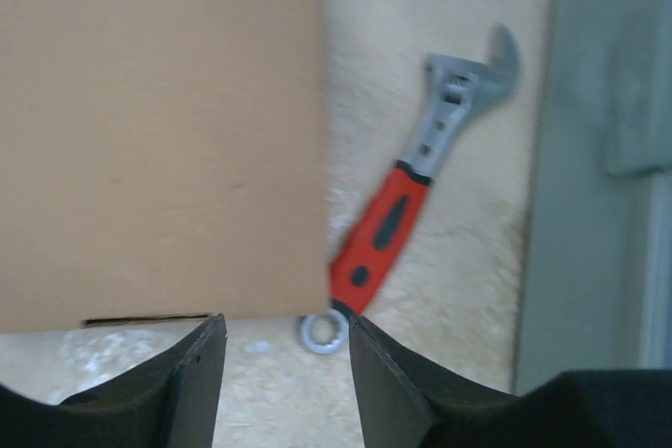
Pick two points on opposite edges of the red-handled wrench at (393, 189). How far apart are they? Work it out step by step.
True size ~ 25.8 cm
Endpoints: (301, 328), (503, 26)
Apparent size = sqrt((503 - 301)**2 + (328 - 26)**2) = 363 px
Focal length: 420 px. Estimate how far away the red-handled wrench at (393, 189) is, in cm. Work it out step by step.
Distance from the camera = focal length * true size / apparent size = 420 * 25.8 / 363 = 29.9 cm
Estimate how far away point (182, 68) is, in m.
0.205
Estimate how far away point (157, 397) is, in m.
0.073
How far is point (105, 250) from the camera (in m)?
0.197
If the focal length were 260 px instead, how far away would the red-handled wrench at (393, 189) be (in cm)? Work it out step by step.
Distance from the camera = focal length * true size / apparent size = 260 * 25.8 / 363 = 18.5 cm
